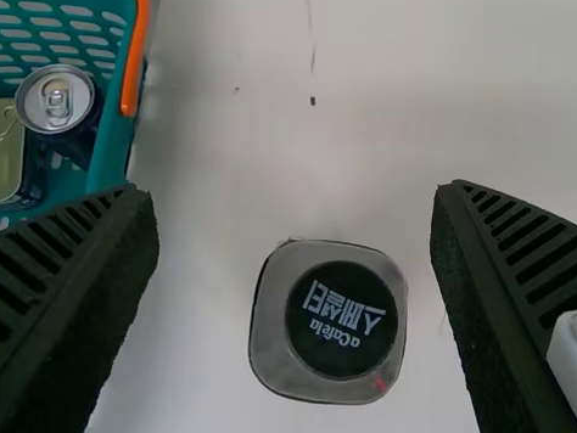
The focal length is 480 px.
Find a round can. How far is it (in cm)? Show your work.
Location: (57, 99)
Endpoints: (44, 141), (89, 76)
Size in the image = √((89 − 44)² + (141 − 76)²) = 79 px
Actual size ≈ 5.6 cm
Distance from the camera = focal length × actual size / size in the image = 480 × 5.6 / 79 = 34.0 cm
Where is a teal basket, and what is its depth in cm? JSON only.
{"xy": [17, 15], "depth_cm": 38.9}
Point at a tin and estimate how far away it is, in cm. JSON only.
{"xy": [1, 161], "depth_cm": 42.2}
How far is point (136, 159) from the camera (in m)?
0.341
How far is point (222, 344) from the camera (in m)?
0.305
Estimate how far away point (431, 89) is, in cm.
37.7
